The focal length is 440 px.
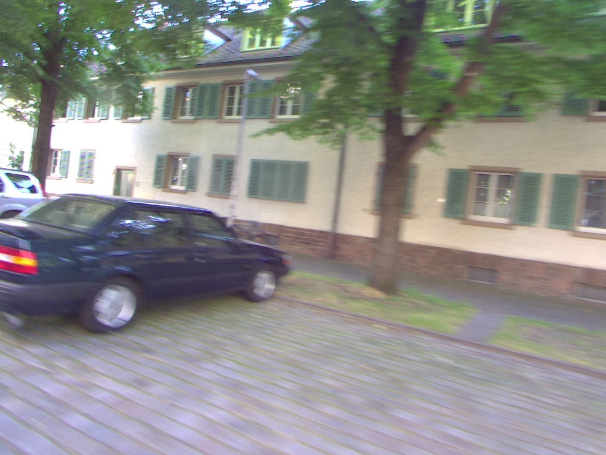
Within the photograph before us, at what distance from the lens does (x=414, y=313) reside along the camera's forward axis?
7.15 m

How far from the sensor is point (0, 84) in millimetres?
16515

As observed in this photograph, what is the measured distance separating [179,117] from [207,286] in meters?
14.1

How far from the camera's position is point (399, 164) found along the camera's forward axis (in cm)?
825

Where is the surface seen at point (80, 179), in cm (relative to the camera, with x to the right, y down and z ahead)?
(-1073, -223, 2139)

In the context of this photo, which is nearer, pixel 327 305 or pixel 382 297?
pixel 327 305

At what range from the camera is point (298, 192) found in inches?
592

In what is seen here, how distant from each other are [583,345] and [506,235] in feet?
19.2

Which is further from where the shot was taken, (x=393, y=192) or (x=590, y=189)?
(x=590, y=189)

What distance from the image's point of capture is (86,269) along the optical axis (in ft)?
14.4

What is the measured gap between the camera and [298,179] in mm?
15079

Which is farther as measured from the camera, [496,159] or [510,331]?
[496,159]

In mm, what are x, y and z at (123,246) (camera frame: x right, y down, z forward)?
(-1974, 197, 4868)

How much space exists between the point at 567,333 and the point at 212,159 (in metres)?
13.4

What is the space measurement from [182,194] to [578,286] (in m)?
13.9

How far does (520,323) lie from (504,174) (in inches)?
227

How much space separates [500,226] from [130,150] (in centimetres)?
1548

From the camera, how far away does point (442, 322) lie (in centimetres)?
680

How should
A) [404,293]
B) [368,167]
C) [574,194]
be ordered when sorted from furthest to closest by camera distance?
[368,167], [574,194], [404,293]

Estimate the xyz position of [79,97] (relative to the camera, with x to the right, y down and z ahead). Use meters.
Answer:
(-8.76, -4.89, 17.36)

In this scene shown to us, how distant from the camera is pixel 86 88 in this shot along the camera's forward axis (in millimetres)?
15123

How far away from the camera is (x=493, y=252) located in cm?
1202

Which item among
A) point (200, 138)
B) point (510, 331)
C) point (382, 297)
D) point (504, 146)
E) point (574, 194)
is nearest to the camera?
point (510, 331)
